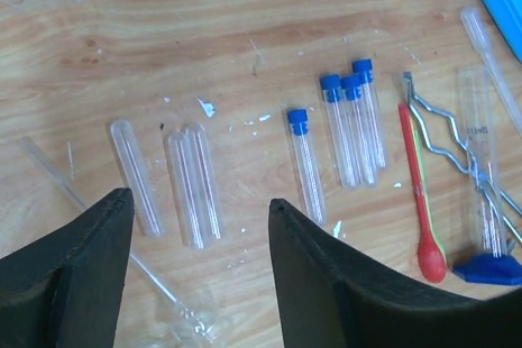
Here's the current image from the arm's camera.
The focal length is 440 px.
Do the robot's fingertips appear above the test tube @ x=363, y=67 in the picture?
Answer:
no
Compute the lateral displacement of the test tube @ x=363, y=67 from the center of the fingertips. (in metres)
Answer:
right: 0.115 metres
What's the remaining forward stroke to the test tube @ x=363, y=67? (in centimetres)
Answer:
17.0 centimetres
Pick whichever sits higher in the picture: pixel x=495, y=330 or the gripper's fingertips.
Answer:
the gripper's fingertips
